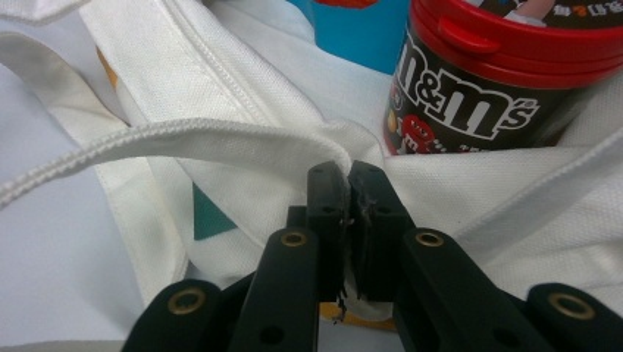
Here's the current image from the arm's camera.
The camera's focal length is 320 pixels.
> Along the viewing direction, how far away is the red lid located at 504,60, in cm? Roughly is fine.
Approx. 8 centimeters.
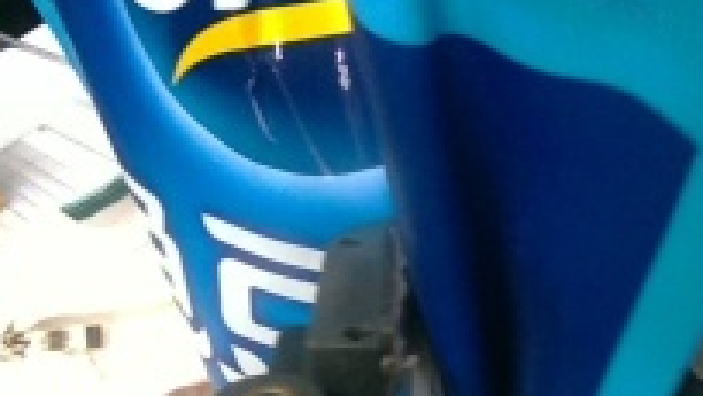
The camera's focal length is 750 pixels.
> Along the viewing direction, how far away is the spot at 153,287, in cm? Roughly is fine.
Approx. 26 centimeters.
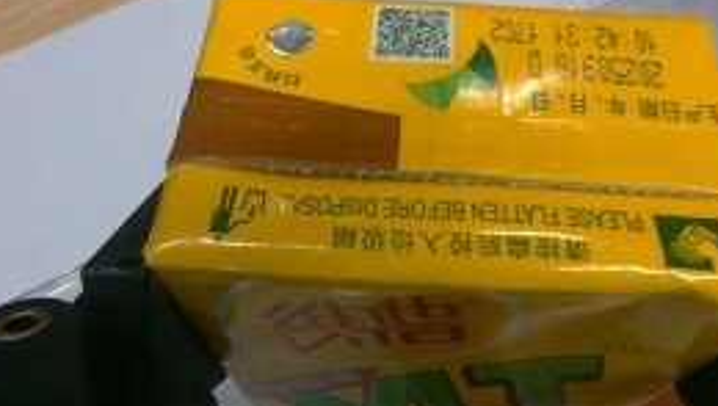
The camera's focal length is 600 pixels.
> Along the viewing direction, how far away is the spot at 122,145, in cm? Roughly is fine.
Approx. 27 centimeters.
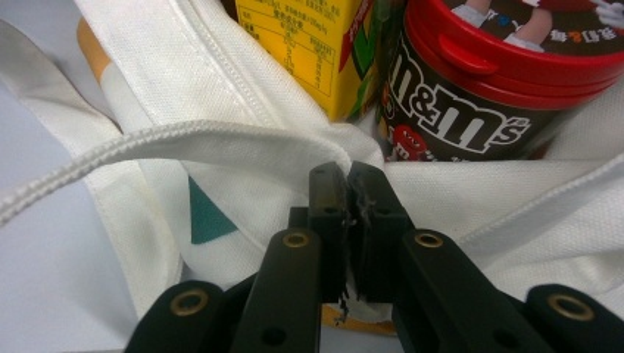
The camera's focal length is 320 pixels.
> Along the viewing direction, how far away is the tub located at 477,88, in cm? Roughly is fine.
Approx. 9 centimeters.
